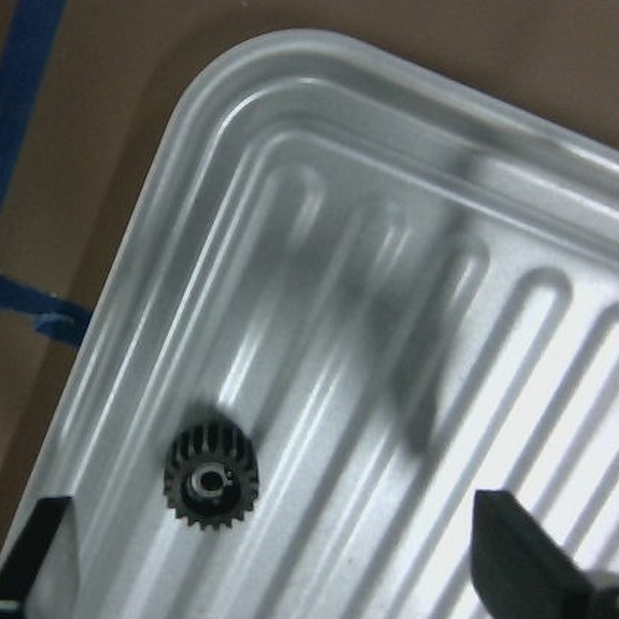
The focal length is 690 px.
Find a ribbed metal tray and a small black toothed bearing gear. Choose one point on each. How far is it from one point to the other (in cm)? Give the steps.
Ribbed metal tray: pixel (420, 286), depth ≈ 15.0 cm
Small black toothed bearing gear: pixel (211, 472), depth ≈ 15.0 cm
Offset in the image plane ≈ 6.1 cm
Depth offset = 15.0 - 15.0 = 0.0 cm
Straight-line distance = √(offset in the image plane² + depth offset²) = √(6.1² + 0.0²) = 6.1 cm
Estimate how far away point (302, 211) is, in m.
0.148
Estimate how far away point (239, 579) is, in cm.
16.5
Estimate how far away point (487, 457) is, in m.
0.157
